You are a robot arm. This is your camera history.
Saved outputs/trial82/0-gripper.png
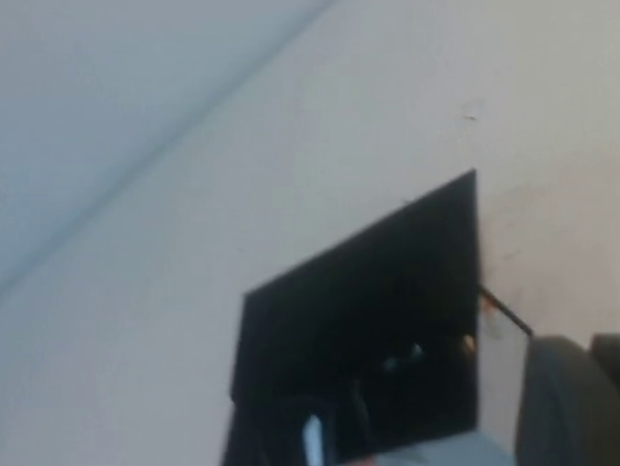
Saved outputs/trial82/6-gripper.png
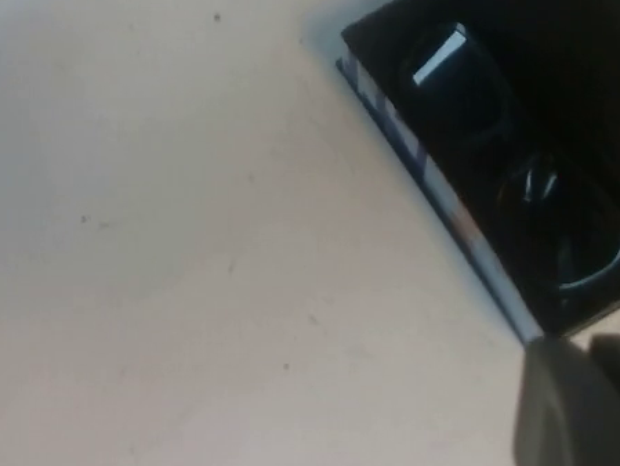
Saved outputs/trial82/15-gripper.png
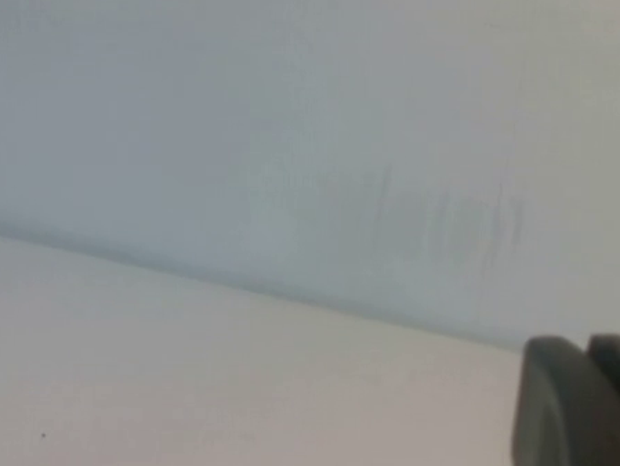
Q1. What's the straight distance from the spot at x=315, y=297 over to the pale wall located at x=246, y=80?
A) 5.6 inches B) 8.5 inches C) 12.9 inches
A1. B)

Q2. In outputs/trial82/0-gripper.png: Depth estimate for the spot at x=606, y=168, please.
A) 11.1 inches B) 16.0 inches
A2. B)

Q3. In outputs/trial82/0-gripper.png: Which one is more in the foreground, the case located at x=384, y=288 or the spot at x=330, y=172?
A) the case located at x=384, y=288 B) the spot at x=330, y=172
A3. A)

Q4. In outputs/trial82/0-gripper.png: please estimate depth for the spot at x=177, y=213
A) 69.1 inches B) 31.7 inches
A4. B)

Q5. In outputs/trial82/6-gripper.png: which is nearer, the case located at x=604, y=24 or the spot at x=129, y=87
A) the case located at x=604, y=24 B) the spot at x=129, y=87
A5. A)

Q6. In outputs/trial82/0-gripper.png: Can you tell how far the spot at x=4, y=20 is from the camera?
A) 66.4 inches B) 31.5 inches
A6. B)

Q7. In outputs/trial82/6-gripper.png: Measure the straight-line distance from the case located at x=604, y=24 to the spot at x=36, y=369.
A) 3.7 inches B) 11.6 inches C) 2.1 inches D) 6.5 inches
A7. B)

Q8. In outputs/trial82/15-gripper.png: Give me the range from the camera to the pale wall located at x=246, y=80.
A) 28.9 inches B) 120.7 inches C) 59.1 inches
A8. A)

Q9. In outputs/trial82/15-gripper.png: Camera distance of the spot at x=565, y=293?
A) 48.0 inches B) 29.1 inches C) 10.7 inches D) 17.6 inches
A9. B)

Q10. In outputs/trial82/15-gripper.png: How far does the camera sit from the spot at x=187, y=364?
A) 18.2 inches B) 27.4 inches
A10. B)

